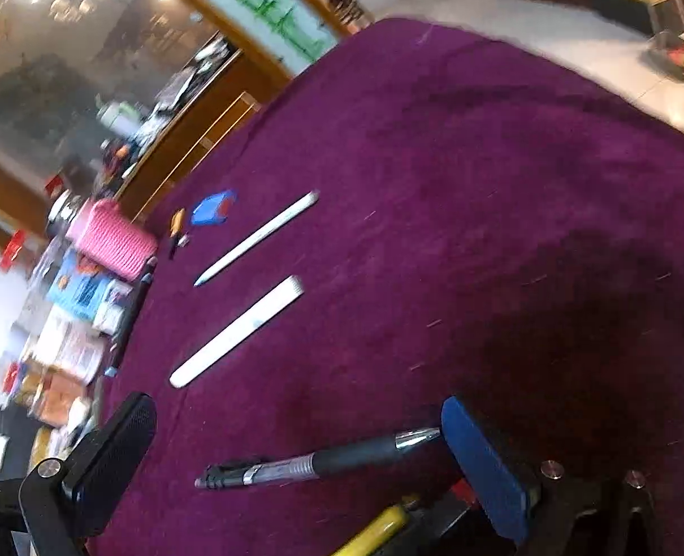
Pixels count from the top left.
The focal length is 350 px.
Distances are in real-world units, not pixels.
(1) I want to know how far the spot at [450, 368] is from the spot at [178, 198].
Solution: 57.2 cm.
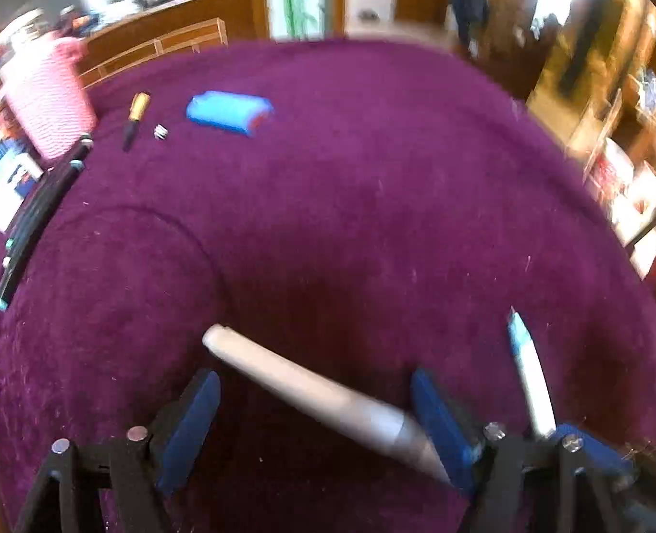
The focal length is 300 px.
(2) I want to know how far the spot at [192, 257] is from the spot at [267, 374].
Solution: 7.8 cm.
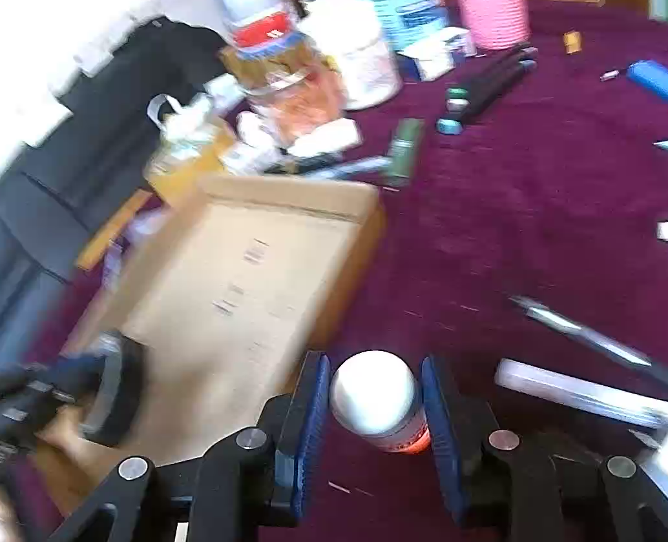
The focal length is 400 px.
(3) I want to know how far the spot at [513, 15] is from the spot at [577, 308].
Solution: 36.4 cm.
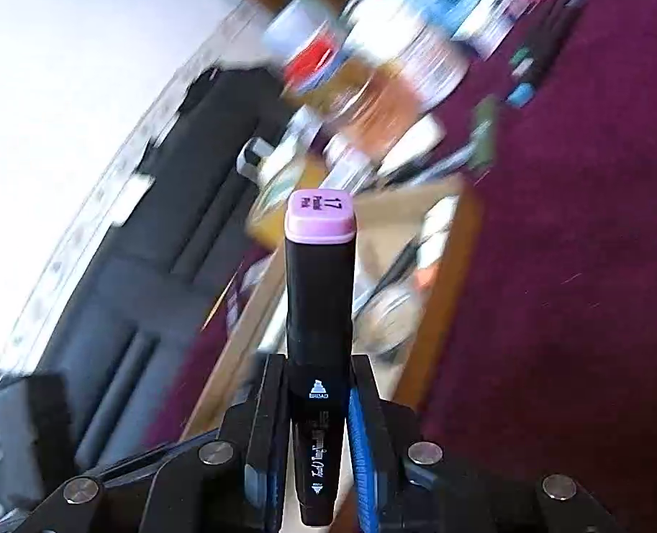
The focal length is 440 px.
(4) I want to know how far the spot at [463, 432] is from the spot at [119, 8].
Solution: 184.5 cm.
